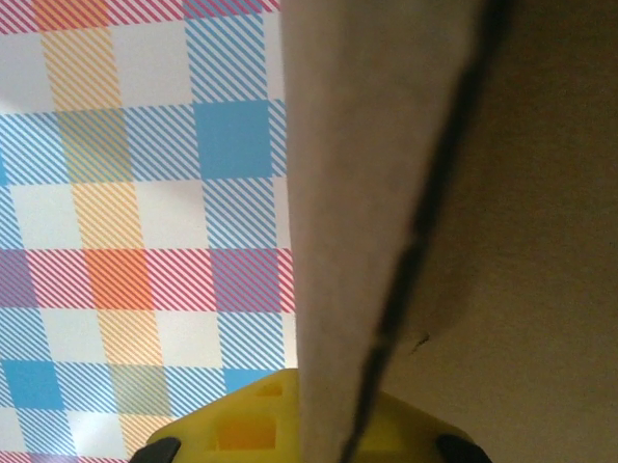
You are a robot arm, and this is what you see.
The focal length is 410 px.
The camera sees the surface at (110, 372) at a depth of 58 centimeters.
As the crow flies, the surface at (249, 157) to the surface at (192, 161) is 7 centimeters.
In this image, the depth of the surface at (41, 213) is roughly 52 centimeters.
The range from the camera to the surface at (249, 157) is 48 centimeters.
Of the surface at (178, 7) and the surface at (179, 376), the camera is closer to the surface at (178, 7).
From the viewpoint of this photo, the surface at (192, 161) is 48 centimeters away.
